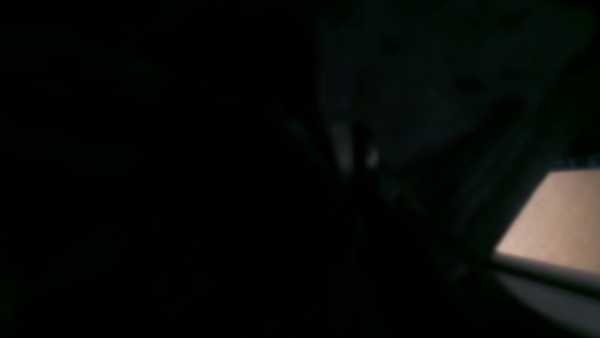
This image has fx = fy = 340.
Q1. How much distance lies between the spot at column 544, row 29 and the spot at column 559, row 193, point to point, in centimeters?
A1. 148.6 cm

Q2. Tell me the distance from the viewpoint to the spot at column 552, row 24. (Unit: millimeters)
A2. 196 mm

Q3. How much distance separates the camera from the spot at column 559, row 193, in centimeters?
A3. 132.2 cm

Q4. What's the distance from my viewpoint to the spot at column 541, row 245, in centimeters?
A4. 127.9 cm

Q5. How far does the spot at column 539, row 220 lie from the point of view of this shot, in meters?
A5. 1.279 m

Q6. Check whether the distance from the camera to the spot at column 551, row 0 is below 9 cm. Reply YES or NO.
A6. NO

